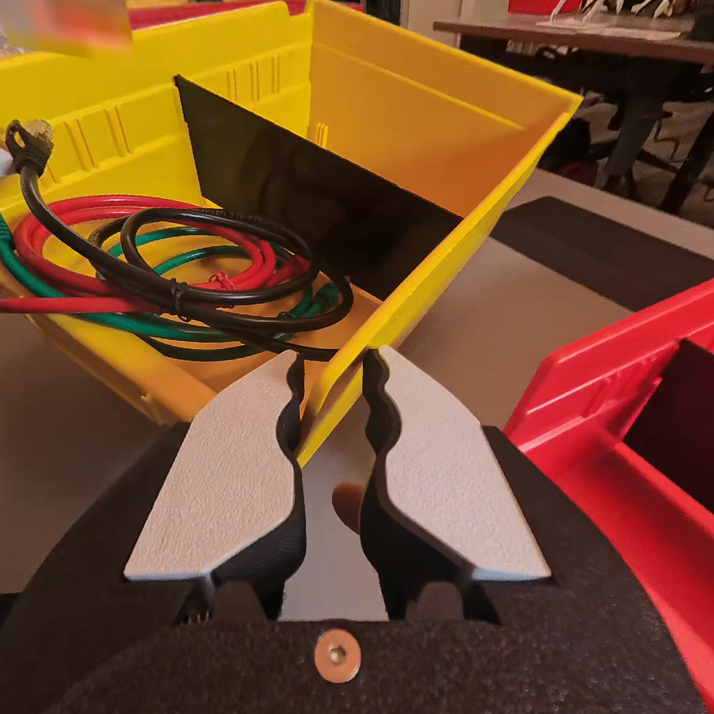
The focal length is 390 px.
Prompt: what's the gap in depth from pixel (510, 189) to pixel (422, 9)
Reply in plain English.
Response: Looks like 180.1 inches.

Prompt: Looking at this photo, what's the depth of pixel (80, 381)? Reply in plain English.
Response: 10.8 inches, roughly.

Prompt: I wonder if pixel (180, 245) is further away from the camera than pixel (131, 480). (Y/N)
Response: Y

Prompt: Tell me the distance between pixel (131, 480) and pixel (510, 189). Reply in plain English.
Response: I get 7.9 inches.

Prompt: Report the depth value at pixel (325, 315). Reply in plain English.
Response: It's 6.9 inches away.

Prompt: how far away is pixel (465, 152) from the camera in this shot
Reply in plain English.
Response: 11.9 inches.

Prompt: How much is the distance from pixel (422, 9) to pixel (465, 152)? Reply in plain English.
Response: Close to 231.4 inches.

